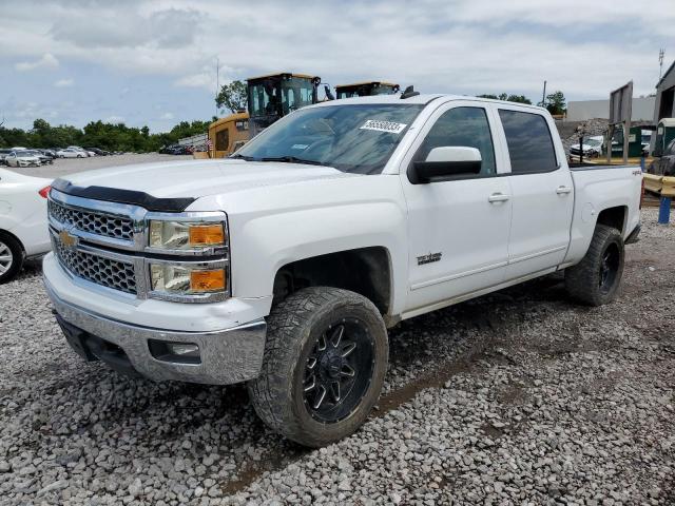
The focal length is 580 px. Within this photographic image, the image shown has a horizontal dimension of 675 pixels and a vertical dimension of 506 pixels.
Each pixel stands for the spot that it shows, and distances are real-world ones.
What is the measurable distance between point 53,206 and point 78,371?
1344mm

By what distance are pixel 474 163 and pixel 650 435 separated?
184 centimetres

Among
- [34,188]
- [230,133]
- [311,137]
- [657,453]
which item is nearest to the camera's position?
[657,453]

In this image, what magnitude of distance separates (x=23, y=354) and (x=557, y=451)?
3826 mm

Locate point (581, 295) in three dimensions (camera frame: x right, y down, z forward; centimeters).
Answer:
(236, 41, 556)

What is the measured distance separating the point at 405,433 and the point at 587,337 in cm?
235

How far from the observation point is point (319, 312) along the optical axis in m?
2.89

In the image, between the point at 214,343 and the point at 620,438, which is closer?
the point at 214,343

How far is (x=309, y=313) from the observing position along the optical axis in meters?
2.87

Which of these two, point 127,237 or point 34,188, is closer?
point 127,237

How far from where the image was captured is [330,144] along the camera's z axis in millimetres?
3801

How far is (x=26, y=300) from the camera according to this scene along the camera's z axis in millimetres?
5926

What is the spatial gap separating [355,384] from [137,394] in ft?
4.81

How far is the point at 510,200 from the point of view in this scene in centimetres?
418

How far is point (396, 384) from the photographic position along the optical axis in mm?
3930

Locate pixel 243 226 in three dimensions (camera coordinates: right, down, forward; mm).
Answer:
(-428, -122, 2613)

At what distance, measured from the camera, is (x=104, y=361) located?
2.88 metres

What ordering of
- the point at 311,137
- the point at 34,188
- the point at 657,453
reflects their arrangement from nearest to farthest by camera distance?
the point at 657,453 < the point at 311,137 < the point at 34,188

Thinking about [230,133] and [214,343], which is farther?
[230,133]

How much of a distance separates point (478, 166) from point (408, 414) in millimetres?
1554

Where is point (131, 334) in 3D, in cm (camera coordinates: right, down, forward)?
(-95, 38, 266)

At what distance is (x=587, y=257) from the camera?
5.43 m

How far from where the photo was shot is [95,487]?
9.14ft
